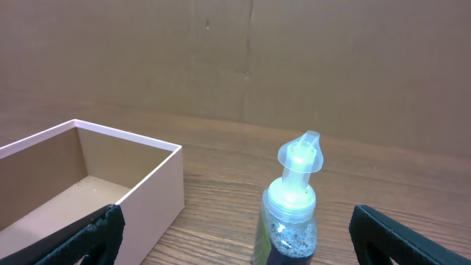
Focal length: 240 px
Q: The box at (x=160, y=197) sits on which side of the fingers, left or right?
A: left
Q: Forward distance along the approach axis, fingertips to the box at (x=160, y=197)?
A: about 147 mm
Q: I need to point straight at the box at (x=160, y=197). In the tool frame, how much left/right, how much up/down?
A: left by 85 mm, down by 113 mm
